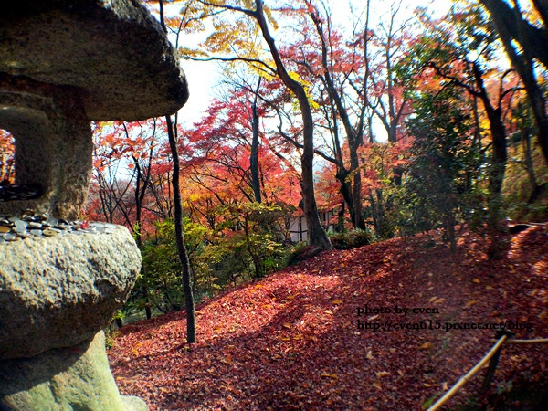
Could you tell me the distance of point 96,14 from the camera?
159cm

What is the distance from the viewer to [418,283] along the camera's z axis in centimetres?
438

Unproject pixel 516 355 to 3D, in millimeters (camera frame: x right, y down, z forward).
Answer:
(2175, 1347, 2717)

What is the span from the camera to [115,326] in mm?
7141

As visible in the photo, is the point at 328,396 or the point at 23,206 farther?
the point at 328,396

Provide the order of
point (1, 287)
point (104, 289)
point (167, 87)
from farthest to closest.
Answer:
point (167, 87)
point (104, 289)
point (1, 287)

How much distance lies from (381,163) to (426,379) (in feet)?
25.9

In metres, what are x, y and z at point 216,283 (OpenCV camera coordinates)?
(-1.73, 2.37, 9.18)

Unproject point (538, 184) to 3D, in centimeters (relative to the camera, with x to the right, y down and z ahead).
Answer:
(446, -36, 511)

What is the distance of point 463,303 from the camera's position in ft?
12.0

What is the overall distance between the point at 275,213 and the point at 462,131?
525 centimetres

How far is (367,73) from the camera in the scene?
991cm

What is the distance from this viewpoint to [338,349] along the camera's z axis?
3.54m

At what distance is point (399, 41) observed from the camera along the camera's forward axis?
1040 cm

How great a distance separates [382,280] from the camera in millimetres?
4852

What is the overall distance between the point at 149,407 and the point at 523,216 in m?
5.93

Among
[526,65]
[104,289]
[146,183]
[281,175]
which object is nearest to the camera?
[104,289]

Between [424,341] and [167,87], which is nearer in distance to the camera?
[167,87]

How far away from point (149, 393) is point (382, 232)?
6.62 meters

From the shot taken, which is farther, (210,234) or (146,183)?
(146,183)

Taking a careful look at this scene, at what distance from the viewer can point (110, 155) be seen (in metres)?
4.50

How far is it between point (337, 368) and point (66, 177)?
3.13 m

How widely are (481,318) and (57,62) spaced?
4.47m
